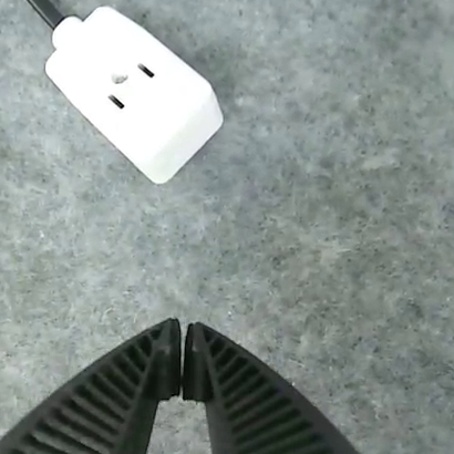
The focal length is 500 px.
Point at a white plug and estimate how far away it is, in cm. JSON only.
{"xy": [154, 106], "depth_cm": 14.3}
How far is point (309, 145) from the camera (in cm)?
17.0
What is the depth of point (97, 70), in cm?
14.9
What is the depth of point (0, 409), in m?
0.171
